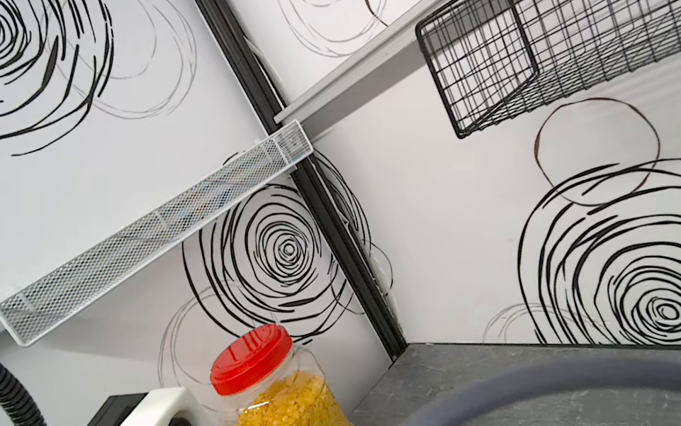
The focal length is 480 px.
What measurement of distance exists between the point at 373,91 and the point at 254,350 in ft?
1.229

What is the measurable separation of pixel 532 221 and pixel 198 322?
476 millimetres

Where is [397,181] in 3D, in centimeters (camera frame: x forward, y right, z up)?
(74.4, 8.4, 4.1)

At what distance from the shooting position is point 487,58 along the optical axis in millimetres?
496

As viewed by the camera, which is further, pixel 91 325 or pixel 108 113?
pixel 108 113

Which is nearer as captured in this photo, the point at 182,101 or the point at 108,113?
the point at 108,113

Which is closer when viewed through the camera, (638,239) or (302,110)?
(638,239)

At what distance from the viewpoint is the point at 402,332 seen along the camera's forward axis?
2.855 ft

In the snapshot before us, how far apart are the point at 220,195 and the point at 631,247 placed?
0.512 m

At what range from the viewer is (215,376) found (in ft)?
1.781

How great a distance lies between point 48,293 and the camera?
501 mm

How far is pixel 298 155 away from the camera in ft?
2.389

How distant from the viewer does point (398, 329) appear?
2.852 ft

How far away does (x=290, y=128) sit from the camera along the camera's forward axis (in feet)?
2.424

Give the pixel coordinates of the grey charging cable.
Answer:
(616,381)

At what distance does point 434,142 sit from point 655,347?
35.7 centimetres

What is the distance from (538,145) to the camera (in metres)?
0.573

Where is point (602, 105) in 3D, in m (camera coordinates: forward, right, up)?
(0.510, 0.265, 0.098)
